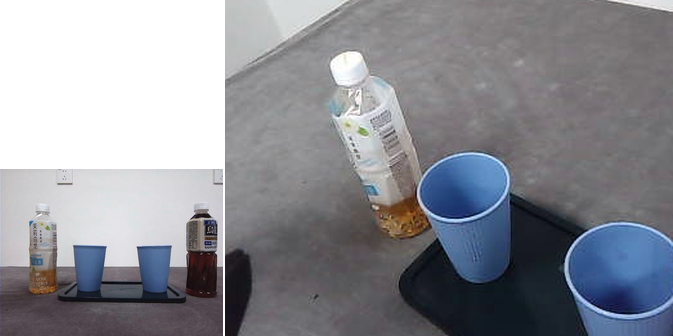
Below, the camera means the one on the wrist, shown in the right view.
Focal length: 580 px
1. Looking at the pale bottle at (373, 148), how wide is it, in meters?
around 0.062 m
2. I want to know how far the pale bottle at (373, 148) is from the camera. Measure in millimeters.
around 537 mm
